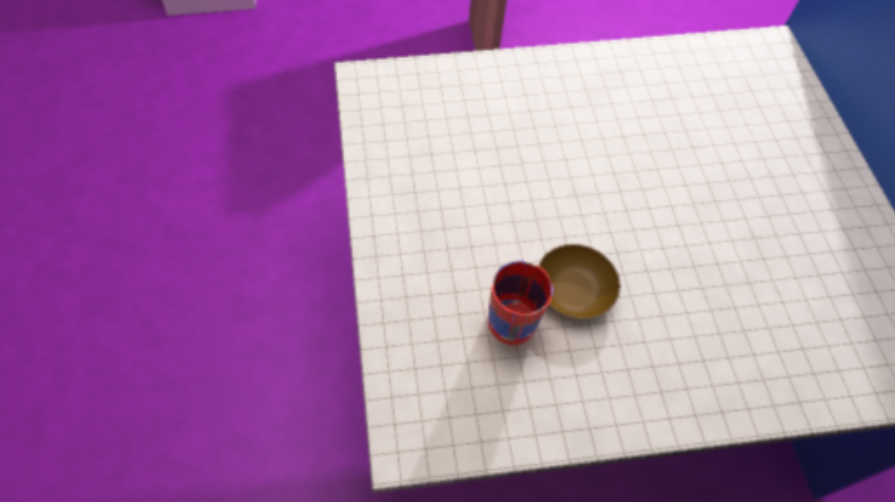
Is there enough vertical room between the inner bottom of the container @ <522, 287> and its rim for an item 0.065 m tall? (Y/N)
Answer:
Y
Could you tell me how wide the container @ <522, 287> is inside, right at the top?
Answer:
0.090 m
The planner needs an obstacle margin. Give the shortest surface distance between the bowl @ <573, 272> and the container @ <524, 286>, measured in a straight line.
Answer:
0.016 m
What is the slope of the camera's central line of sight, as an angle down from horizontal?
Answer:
60°
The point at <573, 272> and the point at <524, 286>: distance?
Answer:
0.125 m
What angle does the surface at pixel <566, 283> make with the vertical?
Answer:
90°
